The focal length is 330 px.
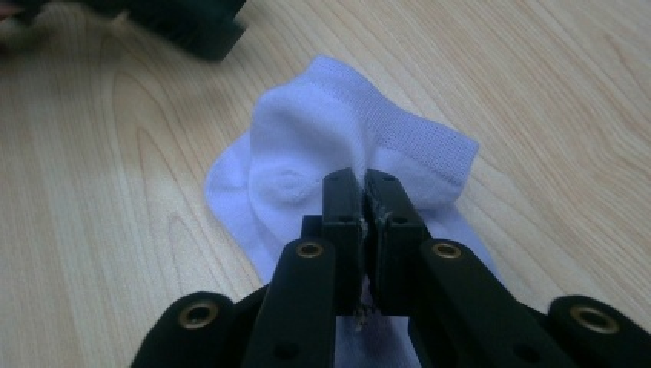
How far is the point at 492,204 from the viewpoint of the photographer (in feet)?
0.448

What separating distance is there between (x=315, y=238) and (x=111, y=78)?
15.6cm

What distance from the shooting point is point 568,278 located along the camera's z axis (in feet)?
0.408

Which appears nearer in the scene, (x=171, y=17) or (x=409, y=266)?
(x=409, y=266)

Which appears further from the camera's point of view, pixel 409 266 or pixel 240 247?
pixel 240 247

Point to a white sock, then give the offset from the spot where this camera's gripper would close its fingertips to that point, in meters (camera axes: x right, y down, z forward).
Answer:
(338, 154), offset (-0.005, -0.015, -0.012)

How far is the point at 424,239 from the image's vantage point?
75mm

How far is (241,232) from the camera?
0.128m

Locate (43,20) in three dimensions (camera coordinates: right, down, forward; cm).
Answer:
(-15.8, -9.2, 18.7)

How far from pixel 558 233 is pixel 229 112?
0.492 ft

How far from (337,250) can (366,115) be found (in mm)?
48

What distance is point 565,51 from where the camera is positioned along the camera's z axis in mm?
167

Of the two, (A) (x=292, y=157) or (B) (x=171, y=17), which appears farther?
(B) (x=171, y=17)

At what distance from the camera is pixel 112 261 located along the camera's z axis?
0.434 ft

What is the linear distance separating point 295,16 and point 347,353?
0.548ft

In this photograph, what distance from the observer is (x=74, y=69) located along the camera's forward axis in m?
0.172

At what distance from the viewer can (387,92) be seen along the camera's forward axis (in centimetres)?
16.0

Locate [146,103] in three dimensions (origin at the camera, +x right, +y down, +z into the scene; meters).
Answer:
(-0.087, -0.039, 0.162)
